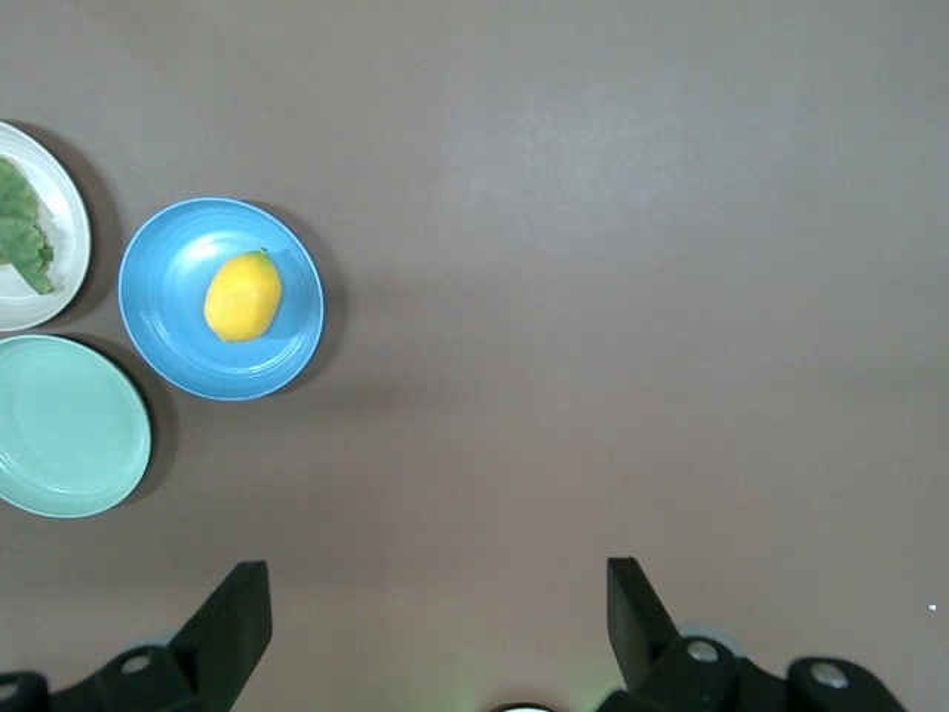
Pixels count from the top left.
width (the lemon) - 6.4 cm
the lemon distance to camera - 51.3 cm
